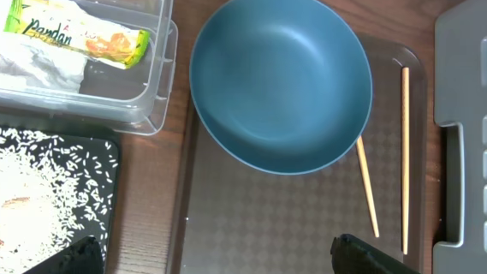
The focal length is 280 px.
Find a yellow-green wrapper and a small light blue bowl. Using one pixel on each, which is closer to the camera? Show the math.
Yellow-green wrapper: pixel (50, 19), depth: about 28.7 cm
Small light blue bowl: pixel (282, 82), depth: about 34.1 cm
Comparison: 28.7 < 34.1
Closer: yellow-green wrapper
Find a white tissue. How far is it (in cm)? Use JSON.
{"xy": [1, 60], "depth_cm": 26.9}
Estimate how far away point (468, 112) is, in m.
0.333
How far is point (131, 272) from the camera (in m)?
0.292
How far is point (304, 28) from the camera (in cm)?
32.8
